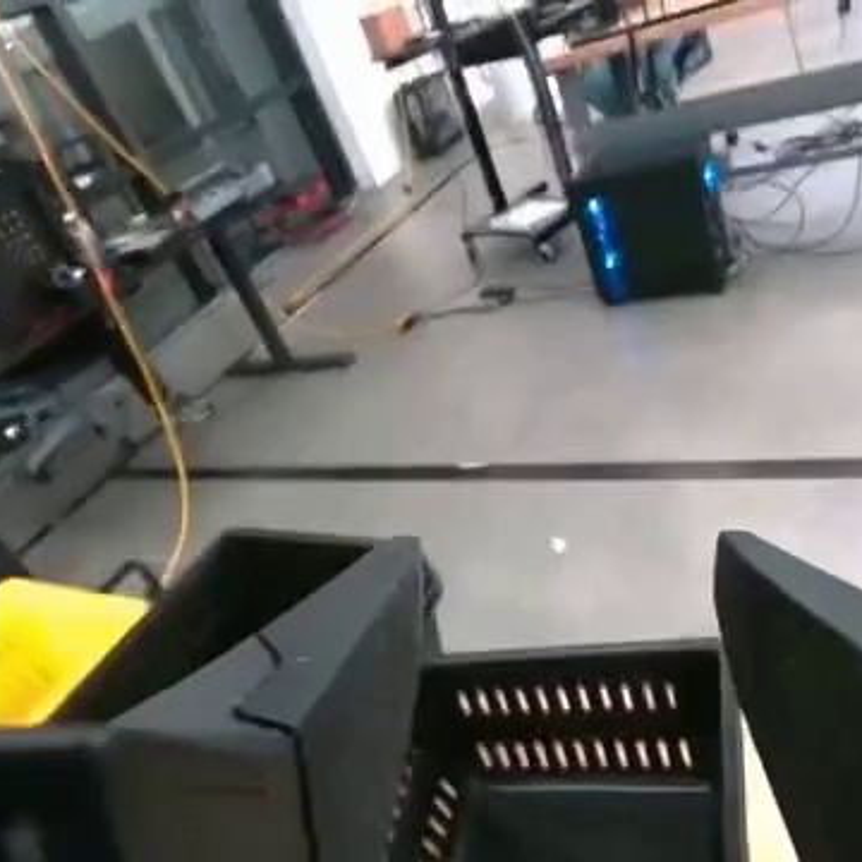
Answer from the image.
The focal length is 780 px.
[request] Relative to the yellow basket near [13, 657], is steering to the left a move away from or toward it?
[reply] Toward.
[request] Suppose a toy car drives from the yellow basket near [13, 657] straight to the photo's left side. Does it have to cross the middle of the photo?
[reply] No.
